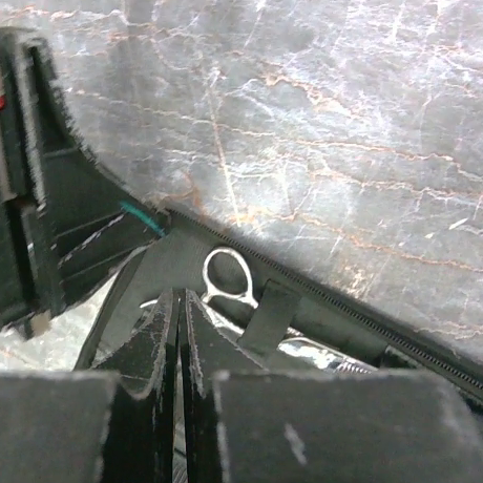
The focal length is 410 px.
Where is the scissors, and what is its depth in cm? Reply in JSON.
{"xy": [246, 297], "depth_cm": 22.0}
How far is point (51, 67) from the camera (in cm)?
12.3
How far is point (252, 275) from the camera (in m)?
0.217
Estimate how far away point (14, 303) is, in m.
0.136
